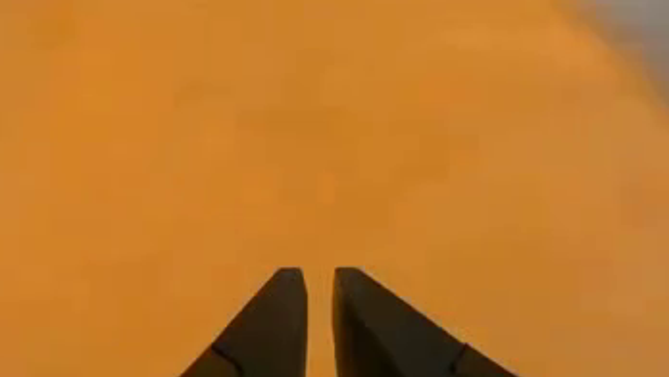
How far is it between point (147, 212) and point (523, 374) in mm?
126

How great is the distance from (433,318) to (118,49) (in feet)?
0.476

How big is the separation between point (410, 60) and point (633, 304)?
9.8 centimetres

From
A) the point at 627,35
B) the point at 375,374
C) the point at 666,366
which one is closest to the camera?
the point at 375,374

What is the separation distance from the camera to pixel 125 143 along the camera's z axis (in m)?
0.213

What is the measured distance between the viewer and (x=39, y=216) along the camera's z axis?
8.26 inches

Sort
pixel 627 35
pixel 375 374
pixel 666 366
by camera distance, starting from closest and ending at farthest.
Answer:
1. pixel 375 374
2. pixel 666 366
3. pixel 627 35

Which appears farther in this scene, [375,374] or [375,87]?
[375,87]

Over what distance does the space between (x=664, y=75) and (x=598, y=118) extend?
0.023 m

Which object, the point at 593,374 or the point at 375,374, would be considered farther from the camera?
the point at 593,374

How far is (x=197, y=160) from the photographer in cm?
20.8

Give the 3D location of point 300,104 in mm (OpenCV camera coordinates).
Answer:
(-12, -28, 208)

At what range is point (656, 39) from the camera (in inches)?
7.90

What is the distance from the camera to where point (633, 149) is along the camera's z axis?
193 mm

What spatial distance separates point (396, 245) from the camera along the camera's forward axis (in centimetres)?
19.3

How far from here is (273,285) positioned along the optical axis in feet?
0.317

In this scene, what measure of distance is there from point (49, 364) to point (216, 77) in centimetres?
11.1

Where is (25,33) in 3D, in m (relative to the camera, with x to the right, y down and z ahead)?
(-0.120, -0.060, 0.230)

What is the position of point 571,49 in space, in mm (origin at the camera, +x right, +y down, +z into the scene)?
(73, -44, 203)

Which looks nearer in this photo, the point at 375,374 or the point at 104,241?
the point at 375,374

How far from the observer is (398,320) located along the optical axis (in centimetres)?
8.5

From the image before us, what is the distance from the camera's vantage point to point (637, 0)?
20.4cm
